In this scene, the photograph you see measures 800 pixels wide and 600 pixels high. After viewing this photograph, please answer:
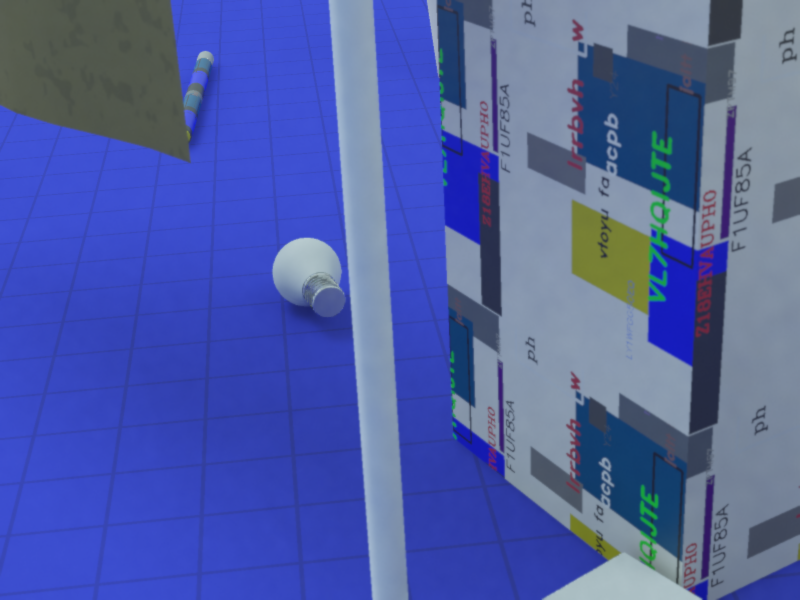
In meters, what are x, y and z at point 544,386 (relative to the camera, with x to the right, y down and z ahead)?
(0.036, 0.022, 0.344)

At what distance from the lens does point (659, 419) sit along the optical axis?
30.5 centimetres

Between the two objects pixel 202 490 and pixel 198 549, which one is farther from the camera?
pixel 202 490

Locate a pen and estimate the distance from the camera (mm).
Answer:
(197, 90), 691 mm

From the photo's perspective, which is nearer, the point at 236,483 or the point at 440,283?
the point at 236,483

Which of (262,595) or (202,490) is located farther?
(202,490)

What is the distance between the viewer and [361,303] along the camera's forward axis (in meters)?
0.227

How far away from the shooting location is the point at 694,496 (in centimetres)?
30.6

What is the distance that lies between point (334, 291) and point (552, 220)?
145mm

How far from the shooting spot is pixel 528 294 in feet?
1.113

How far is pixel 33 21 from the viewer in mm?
273

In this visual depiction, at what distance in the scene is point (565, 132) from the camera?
307mm

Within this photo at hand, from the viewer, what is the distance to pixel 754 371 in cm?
30.2

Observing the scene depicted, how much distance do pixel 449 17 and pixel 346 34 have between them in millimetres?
134

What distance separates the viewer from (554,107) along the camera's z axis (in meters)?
0.308

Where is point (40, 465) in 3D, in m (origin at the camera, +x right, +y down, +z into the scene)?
(-0.104, 0.048, 0.395)
